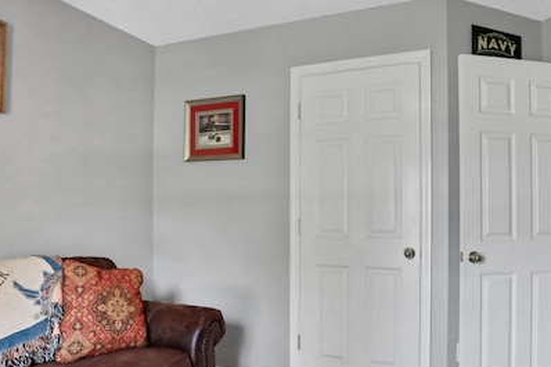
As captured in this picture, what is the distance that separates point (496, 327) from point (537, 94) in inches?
54.8

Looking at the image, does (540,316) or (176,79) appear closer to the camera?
(540,316)

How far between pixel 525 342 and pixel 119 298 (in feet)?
7.41

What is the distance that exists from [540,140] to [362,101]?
1.09 meters

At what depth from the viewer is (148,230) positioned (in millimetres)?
3274

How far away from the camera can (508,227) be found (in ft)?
7.32

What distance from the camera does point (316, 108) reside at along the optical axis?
270 centimetres

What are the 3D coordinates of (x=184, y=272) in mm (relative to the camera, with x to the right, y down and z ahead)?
(-661, 671, 3140)

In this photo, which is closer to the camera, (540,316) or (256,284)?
(540,316)

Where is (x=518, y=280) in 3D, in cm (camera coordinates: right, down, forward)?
(141, 56, 220)

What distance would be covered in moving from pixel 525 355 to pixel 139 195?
2.81 m

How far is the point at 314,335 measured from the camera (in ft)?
8.49

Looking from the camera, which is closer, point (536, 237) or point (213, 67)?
point (536, 237)

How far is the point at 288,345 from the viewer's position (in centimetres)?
269

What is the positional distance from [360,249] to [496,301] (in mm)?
841

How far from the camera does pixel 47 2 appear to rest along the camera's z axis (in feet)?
8.90

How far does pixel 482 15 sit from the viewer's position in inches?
96.4

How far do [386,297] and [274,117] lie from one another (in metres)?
1.40

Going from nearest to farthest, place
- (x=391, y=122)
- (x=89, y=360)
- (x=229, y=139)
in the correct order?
1. (x=89, y=360)
2. (x=391, y=122)
3. (x=229, y=139)

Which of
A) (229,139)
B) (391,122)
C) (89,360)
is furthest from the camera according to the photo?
(229,139)

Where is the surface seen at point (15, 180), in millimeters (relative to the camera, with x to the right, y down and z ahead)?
(-1412, -1, 2486)

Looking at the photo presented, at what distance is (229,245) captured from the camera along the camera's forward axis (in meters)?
2.98

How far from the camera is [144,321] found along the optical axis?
86.7 inches
